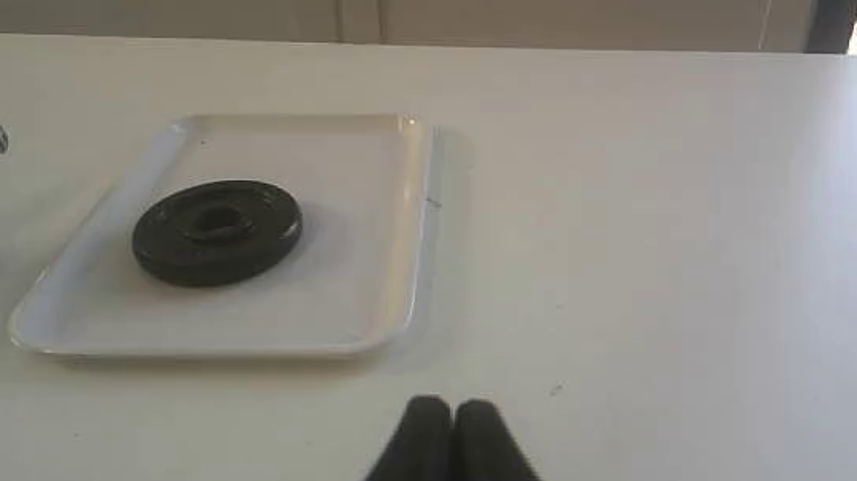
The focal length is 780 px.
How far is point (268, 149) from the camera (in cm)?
53.7
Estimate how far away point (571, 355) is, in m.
0.36
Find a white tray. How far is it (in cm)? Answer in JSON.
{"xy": [336, 299], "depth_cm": 39.5}
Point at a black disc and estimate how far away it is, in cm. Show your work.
Location: (217, 233)
Opposite edges: (135, 254), (300, 213)
Apparent size = √((300 - 135)² + (254 - 213)²) = 170 px
Actual size ≈ 8.8 cm
Distance = focal length × actual size / apparent size = 780 × 8.8 / 170 = 40.4 cm
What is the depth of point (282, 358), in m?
0.36
